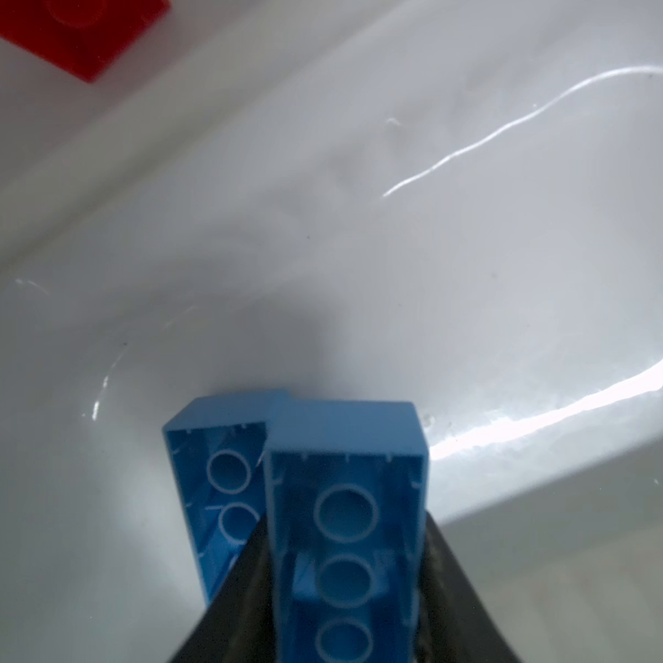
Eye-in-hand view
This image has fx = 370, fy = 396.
Operator: Suppose the right side of the image were blacked out. Would the small red lego near (78, 33) be hidden?
Robot: No
Operator: To push the small red lego near (78, 33) away from the blue lego near (346, 454), should I put my hand on the left or right side of the small red lego near (78, 33), as seen from the camera?
Robot: Right
